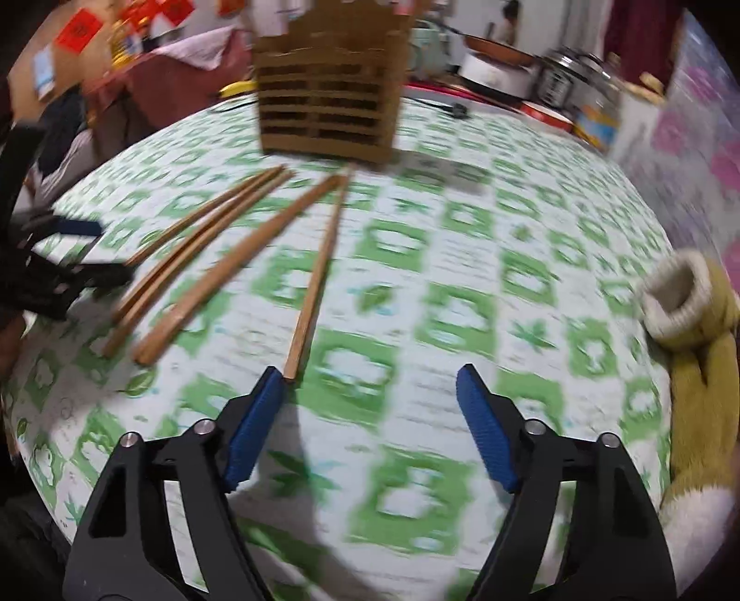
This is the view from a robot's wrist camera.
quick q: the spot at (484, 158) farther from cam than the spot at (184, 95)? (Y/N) N
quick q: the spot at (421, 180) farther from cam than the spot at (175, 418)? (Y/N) Y
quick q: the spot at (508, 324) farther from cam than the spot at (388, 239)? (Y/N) N
